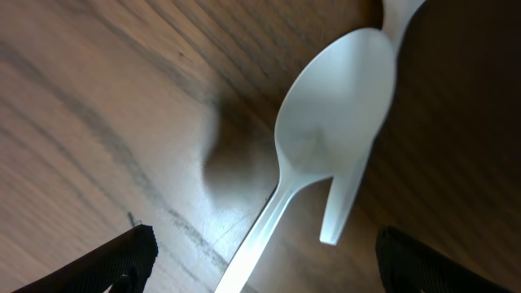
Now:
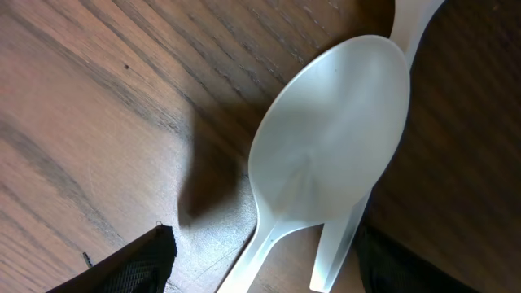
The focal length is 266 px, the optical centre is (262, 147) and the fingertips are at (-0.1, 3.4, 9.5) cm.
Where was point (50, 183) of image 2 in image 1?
[107, 151]
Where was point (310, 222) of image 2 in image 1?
[322, 175]
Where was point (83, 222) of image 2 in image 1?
[131, 185]
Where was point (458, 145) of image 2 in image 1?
[436, 116]
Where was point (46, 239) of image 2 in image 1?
[98, 201]
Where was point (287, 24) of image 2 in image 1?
[306, 24]
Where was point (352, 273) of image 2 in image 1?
[354, 225]
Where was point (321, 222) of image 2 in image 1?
[331, 175]
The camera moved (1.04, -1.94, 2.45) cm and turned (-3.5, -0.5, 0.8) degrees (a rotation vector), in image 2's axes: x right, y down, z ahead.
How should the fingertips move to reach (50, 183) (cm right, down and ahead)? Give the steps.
Match in image 1: (107, 151)
Lens distortion: small
Corrected for the turn = (107, 151) rotated by (3.5, 0.5, -0.8) degrees = (110, 137)
Disparity in x = 110 − 50 = 60 px
Pixels from centre = 110 − 262 = -152 px
Depth = (focal length × move right − pixels from centre × move ahead) ÷ disparity = (266 × 1.04 − (-152) × 2.45) ÷ 60 = (276.64 − (-372.4)) ÷ 60 = 649.04 ÷ 60 = 10.8 cm
Right of the camera ≈ -8.8 cm
Down from the camera ≈ 1.5 cm
Offset = (right, down, depth) − fingertips = (-8.8, 1.5, 10.8) − (-0.1, 3.4, 9.5) = (-8.7, -1.9, 1.3) cm
Would closing now pinch that exact spot? no
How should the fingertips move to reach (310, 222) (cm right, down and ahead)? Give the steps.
Match in image 1: (322, 175)
Lens distortion: small
Corrected for the turn = (322, 175) rotated by (3.5, 0.5, -0.8) degrees = (324, 158)
Disparity in y = 158 − 222 = -64 px
Pixels from centre = 158 − 147 = 11 px
Depth = (focal length × move down − pixels from centre × move ahead) ÷ disparity = (266 × (-1.94) − 11 × 2.45) ÷ (-64) = (-516.04 − 26.95) ÷ (-64) = -542.99 ÷ (-64) = 8.5 cm
Right of the camera = (x − centre x) × depth ÷ focal length = (310 − 262) × 8.5 ÷ 266 = 1.5 cm
Down from the camera = (y − centre y) × depth ÷ focal length = (222 − 147) × 8.5 ÷ 266 = 2.4 cm
Offset = (right, down, depth) − fingertips = (1.5, 2.4, 8.5) − (-0.1, 3.4, 9.5) = (1.6, -1.0, -1.0) cm
Would closing now pinch that exact spot? maybe
